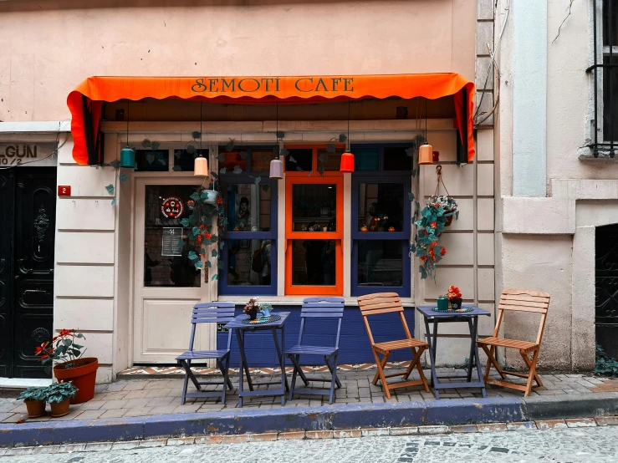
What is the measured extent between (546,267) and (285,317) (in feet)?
10.2

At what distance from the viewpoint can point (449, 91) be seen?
5836 mm

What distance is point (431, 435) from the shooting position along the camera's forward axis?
5.08 meters

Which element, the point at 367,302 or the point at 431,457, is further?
the point at 367,302

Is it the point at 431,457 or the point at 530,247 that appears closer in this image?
the point at 431,457

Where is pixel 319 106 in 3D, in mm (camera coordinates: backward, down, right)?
(-6848, -1579, 127)

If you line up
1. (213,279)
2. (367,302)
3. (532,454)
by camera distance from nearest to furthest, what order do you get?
1. (532,454)
2. (367,302)
3. (213,279)

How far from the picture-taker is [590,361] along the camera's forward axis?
6293mm

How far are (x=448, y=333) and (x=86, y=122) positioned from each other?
5.06 meters

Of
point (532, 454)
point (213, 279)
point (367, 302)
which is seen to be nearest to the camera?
point (532, 454)

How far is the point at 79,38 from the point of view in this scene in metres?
6.90

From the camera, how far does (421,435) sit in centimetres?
506

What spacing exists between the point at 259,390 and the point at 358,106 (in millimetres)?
3614

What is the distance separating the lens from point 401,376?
6.33 metres

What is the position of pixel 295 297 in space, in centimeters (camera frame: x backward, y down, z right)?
(-707, 87, -17)

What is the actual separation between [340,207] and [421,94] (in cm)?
188

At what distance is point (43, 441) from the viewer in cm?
526

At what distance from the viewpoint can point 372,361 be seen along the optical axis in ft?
22.9

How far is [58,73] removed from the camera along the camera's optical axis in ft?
22.6

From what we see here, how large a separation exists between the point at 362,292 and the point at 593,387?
9.20 feet

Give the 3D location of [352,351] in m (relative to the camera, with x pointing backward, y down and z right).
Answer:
(-6.97, 1.54, 0.56)

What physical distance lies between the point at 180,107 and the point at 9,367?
401 cm
